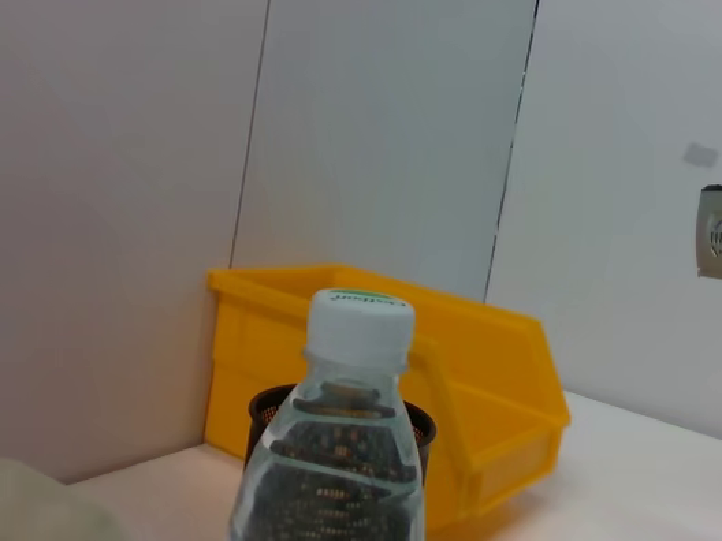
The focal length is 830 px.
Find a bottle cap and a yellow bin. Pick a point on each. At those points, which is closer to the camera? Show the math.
Bottle cap: pixel (357, 328), depth ≈ 23.3 cm
Yellow bin: pixel (482, 373), depth ≈ 59.3 cm
Compare the depths: 23.3 < 59.3
Closer: bottle cap
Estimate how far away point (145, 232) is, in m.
0.499
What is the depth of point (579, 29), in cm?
86.7
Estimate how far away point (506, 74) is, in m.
0.866
